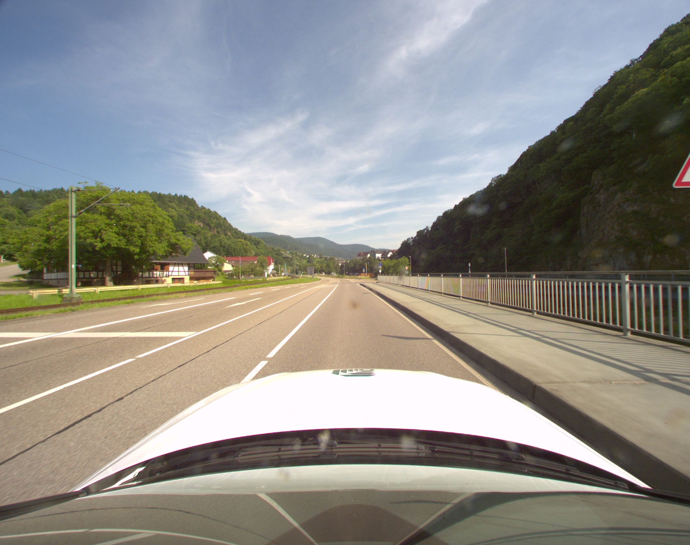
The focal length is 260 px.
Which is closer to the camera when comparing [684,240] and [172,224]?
[172,224]

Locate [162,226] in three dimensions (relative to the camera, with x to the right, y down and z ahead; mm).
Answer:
(-23990, -5574, 33096)

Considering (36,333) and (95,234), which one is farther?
(95,234)

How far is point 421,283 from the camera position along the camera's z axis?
18435 millimetres

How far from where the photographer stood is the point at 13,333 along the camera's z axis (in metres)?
6.89

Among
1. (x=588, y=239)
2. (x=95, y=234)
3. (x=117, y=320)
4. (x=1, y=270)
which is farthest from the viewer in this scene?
(x=588, y=239)

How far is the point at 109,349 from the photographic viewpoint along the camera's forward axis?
207 inches

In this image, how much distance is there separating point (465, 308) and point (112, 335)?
33.8 ft

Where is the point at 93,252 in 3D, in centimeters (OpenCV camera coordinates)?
(-3133, -218, 3152)

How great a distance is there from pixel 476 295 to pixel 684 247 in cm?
6107

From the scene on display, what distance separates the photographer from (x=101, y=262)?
36.0 metres

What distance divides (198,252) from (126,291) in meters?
28.3

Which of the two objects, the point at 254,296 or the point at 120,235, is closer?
the point at 254,296

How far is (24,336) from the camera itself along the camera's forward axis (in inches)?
258

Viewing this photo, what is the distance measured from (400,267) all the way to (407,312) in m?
64.6

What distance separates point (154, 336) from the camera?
6.49 metres

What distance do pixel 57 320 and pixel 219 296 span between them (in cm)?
1030

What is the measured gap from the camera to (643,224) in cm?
4941

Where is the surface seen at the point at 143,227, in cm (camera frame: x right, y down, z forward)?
(-2668, -553, 3330)

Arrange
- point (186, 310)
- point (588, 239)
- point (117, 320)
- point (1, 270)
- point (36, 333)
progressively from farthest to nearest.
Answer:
point (588, 239)
point (1, 270)
point (186, 310)
point (117, 320)
point (36, 333)

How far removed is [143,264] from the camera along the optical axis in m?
34.9

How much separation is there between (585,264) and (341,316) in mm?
69716

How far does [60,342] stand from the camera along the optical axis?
19.4 feet
